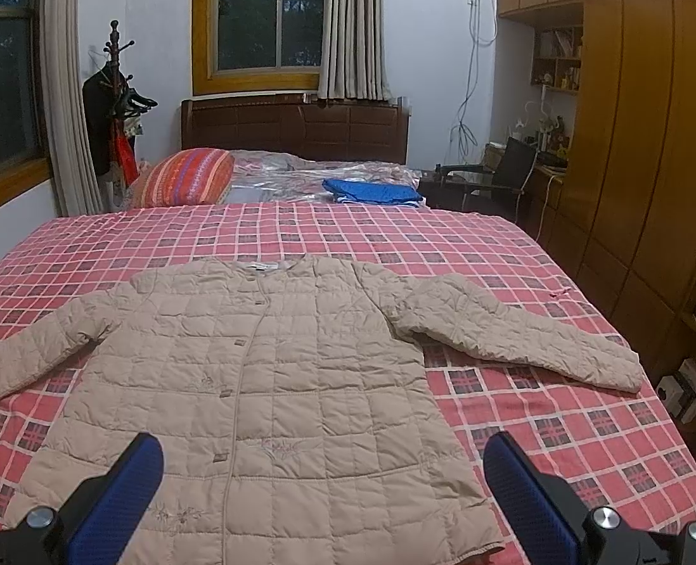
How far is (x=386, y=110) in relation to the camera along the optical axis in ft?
9.480

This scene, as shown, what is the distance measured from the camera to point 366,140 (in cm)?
298.5

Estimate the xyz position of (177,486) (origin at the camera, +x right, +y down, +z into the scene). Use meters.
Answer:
(-0.174, 0.203, 0.328)

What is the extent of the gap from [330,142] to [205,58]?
52.52 inches

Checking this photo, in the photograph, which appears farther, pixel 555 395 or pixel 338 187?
pixel 338 187

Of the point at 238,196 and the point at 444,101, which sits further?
the point at 444,101

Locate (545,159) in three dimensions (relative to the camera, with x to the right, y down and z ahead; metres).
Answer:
(1.388, -0.906, 2.412)

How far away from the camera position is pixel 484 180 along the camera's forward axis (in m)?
2.810

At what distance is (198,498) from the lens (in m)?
0.320

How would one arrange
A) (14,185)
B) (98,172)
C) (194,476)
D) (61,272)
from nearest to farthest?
(194,476)
(61,272)
(14,185)
(98,172)

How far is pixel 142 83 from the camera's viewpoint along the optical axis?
8.398 ft

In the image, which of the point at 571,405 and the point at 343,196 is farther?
the point at 343,196

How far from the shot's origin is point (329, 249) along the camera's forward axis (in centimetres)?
85.3

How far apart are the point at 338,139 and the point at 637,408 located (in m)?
2.905

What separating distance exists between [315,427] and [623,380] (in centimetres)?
47.1

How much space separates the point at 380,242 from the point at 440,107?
2575 millimetres

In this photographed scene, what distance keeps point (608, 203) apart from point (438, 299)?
168.7cm

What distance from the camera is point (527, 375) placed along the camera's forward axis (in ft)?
1.653

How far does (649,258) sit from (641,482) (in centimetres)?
158.3

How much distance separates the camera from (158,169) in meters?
1.853

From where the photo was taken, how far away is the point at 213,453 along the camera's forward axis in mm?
369

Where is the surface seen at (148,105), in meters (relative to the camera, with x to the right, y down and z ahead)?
(-1.449, -1.377, 2.423)

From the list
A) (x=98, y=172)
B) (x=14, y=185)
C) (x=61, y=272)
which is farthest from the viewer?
(x=98, y=172)
